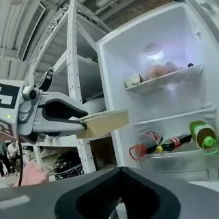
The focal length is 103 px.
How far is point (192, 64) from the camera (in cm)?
44.3
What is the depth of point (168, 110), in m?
0.721
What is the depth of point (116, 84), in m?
0.494
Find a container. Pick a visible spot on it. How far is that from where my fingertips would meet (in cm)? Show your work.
Where the fingertips would meet: pixel (117, 166), depth: about 10.7 cm
Container: pixel (106, 123), depth: about 21.6 cm
Ahead = object depth - fingertip depth = 21.6 - 10.7 = 10.9 cm
Right of the fingertips: about -2.9 cm
Down from the fingertips: about -4.2 cm
Distance = sqrt(ahead^2 + right^2 + down^2) = sqrt(10.9^2 + (-2.9)^2 + (-4.2)^2) = 12.0 cm
